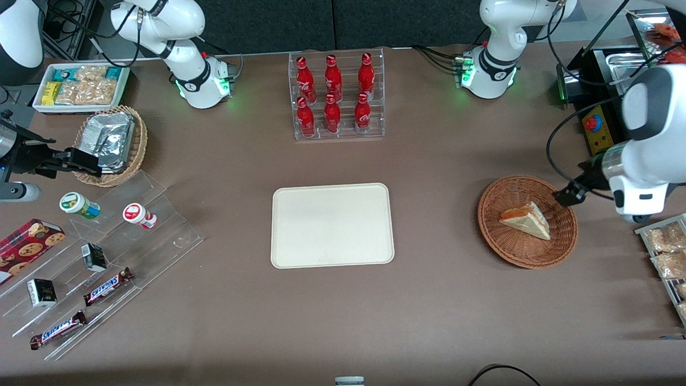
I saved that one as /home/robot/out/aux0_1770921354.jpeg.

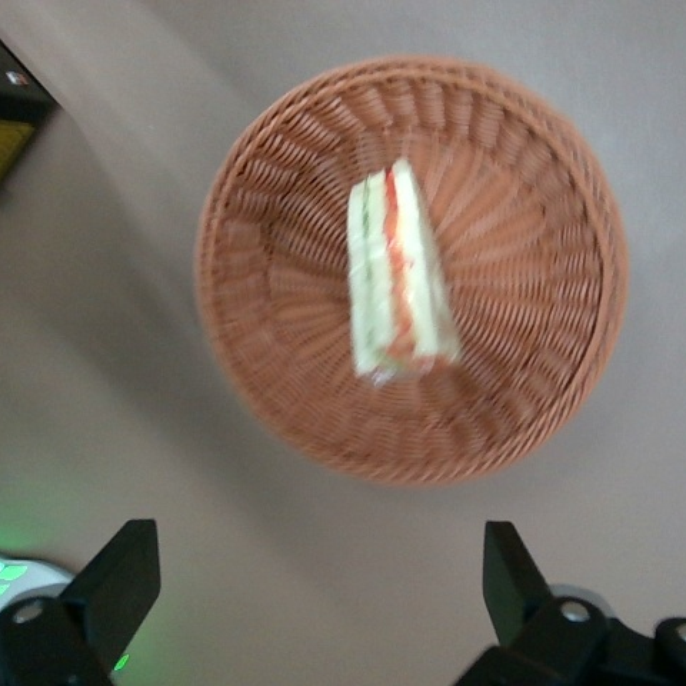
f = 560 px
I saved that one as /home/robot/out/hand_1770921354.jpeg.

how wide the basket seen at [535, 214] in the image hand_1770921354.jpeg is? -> 11.4 inches wide.
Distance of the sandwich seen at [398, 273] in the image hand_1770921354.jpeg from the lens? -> I'd estimate 13.0 inches.
